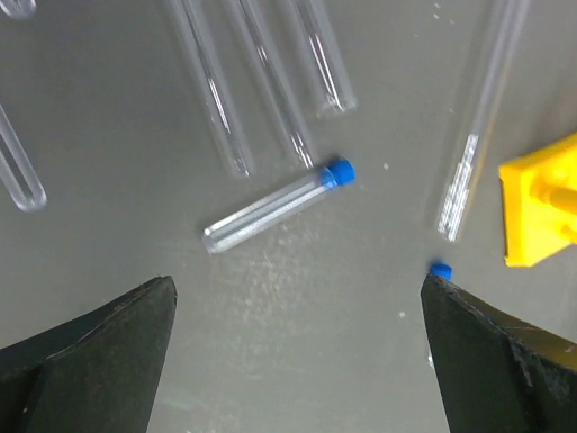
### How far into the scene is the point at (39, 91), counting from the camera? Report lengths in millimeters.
183 millimeters.

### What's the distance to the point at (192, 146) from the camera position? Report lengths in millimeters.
212 millimeters.

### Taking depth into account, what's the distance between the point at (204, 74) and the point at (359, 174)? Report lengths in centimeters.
10.0 centimeters.

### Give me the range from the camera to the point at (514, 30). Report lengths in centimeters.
25.7 centimeters.

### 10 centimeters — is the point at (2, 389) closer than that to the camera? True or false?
True.

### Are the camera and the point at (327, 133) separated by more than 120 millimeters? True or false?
True.

